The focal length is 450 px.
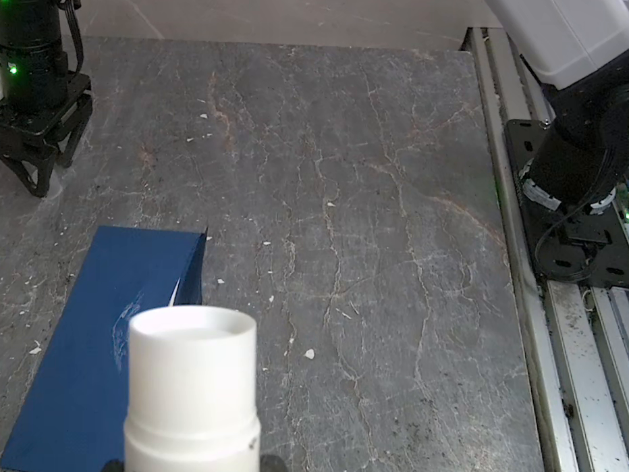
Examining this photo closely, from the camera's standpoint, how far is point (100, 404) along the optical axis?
31.1cm

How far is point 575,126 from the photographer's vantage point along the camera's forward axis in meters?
0.41

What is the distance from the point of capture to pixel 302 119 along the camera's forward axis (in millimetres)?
560

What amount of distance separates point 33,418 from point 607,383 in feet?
1.35

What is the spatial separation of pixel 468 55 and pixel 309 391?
50.0cm

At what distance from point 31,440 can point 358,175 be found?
0.38 metres

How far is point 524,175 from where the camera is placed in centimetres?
49.2

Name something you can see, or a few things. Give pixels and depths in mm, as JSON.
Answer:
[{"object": "dark blue envelope", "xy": [108, 354], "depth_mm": 337}, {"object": "white glue stick", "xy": [192, 403], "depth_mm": 70}]

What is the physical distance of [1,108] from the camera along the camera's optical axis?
13.78 inches

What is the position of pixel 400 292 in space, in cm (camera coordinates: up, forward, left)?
(-4.3, 41.0, -6.5)

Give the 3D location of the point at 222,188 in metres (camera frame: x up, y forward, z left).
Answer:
(0.049, 0.474, 0.100)

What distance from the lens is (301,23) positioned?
71.9cm

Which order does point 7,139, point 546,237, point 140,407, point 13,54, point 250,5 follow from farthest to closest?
1. point 250,5
2. point 546,237
3. point 7,139
4. point 13,54
5. point 140,407

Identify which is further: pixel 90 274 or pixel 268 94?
pixel 268 94

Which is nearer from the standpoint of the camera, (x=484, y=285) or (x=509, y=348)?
(x=509, y=348)

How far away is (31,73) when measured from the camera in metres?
0.33

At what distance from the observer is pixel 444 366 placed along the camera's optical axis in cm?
37.1

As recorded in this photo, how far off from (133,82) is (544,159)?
0.49 m
